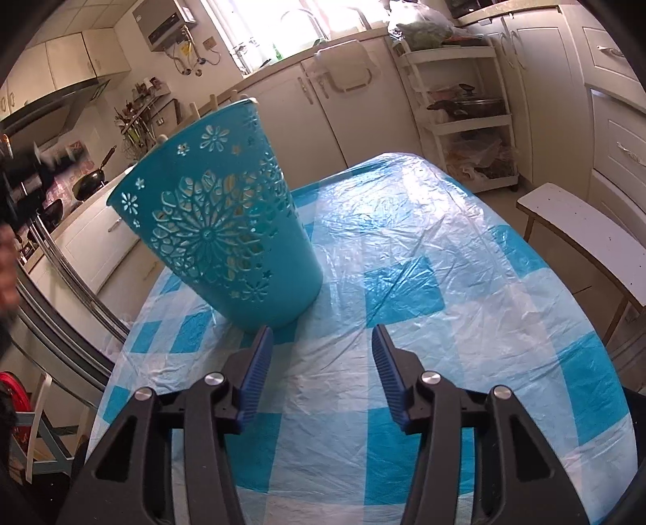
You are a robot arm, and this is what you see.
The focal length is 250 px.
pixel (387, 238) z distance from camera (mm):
224
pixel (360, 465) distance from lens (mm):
97
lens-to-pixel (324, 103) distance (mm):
893
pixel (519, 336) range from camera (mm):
104
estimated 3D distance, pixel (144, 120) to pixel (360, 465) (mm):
2150
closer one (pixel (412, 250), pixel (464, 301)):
pixel (464, 301)
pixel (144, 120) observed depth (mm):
1238
